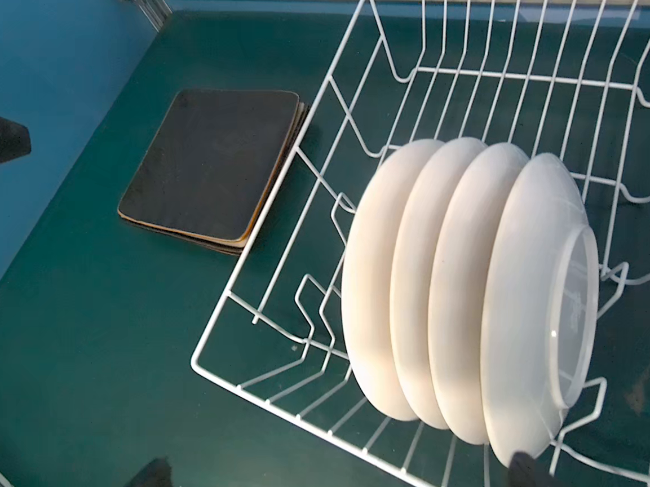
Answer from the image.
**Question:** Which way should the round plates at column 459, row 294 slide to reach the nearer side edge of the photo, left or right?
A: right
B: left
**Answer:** A: right

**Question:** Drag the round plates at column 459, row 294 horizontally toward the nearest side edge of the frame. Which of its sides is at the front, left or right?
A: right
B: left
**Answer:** A: right

